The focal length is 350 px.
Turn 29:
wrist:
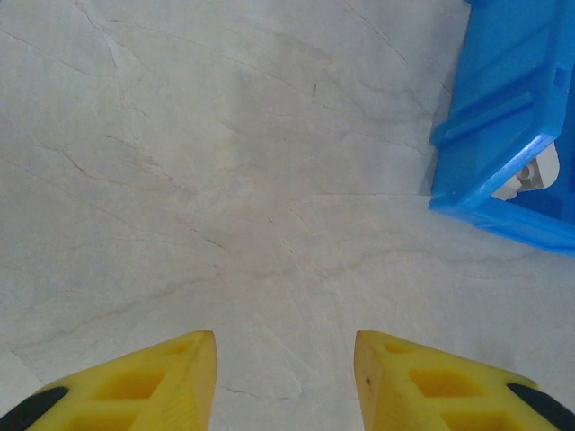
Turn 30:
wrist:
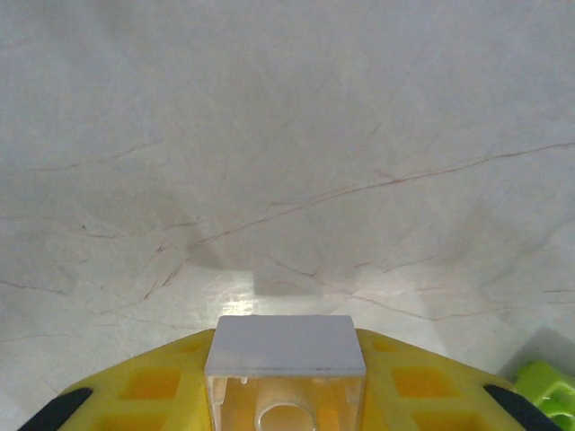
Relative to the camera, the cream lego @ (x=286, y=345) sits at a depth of 7.6 centimeters.
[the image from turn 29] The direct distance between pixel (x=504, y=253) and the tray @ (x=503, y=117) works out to 13.5 centimeters.
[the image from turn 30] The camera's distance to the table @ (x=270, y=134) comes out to 10.2 centimeters.
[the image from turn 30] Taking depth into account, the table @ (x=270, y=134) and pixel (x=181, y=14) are 3.9 centimeters apart.
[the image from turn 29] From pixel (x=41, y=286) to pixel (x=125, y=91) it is 14.4 centimeters.
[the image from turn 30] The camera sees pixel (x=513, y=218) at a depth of 10.8 centimeters.
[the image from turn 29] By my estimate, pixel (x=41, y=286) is 22.9 centimeters from the camera.
